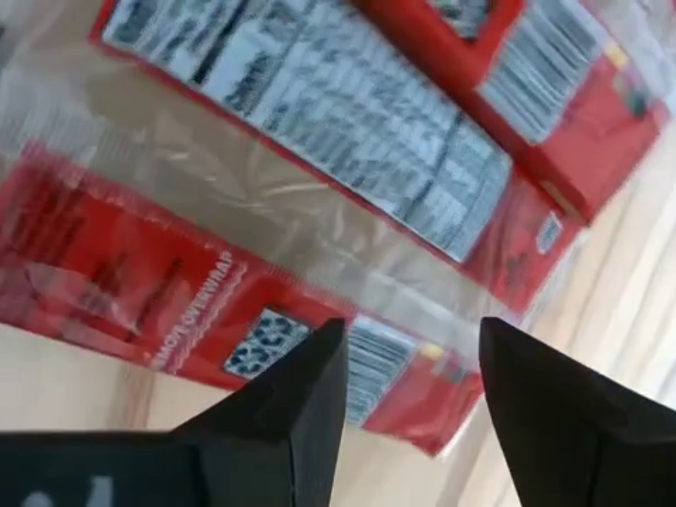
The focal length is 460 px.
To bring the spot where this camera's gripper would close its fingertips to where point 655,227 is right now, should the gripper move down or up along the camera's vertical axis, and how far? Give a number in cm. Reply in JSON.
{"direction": "up", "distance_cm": 3.1}

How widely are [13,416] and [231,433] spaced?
103mm

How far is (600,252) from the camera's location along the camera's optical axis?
0.18m

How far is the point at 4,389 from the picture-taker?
0.405ft

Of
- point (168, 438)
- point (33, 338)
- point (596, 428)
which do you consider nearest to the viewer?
point (168, 438)

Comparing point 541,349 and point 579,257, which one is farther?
point 579,257

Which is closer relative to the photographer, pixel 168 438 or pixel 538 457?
pixel 168 438

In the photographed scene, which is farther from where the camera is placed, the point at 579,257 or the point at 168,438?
the point at 579,257

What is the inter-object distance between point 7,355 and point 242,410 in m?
0.09

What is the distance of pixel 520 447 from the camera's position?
80 mm

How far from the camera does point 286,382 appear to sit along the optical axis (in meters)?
0.07

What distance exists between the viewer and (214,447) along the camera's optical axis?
3.7 centimetres

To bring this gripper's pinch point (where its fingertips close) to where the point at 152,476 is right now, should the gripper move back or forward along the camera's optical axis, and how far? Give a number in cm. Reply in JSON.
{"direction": "back", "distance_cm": 7.2}

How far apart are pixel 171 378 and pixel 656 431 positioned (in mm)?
125

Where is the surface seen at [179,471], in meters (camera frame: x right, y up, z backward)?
(-0.012, -0.017, -0.035)

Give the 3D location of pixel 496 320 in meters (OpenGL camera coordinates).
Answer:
(0.036, -0.015, -0.100)

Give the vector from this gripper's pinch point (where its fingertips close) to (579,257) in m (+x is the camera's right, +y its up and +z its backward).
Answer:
(0.080, 0.018, -0.072)

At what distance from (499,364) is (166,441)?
0.234 feet

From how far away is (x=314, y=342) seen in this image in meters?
0.09

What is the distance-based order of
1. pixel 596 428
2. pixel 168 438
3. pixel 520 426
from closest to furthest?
pixel 168 438 → pixel 596 428 → pixel 520 426

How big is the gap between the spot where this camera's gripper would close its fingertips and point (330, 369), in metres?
0.04

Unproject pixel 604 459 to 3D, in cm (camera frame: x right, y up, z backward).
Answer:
(3.5, -2.7, -5.6)

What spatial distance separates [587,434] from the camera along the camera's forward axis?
6.0 cm

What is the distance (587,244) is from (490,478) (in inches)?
5.01

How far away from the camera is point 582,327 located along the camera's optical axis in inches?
7.78

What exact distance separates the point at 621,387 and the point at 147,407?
12.7 cm

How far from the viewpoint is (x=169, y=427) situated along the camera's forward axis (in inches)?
5.70
